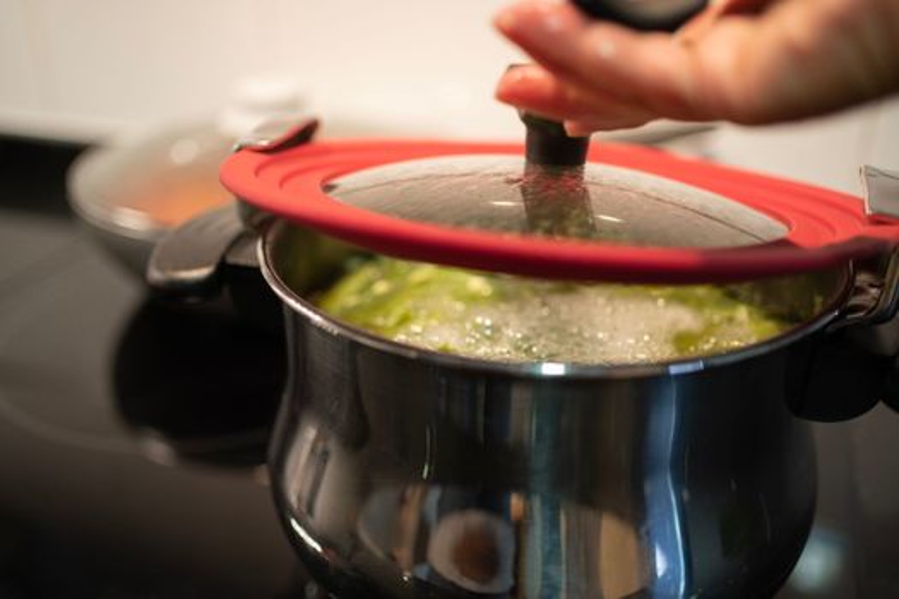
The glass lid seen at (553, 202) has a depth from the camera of 16.7 in.
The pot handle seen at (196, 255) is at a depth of 18.6 in.
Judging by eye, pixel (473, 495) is 15.9 in from the camera.
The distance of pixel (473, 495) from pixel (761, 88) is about 6.8 in.
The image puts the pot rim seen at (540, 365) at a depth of 14.8 in.
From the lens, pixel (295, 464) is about 17.7 in away.
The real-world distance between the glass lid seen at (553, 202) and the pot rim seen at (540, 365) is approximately 3.0 in.
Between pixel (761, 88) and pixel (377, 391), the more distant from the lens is pixel (377, 391).
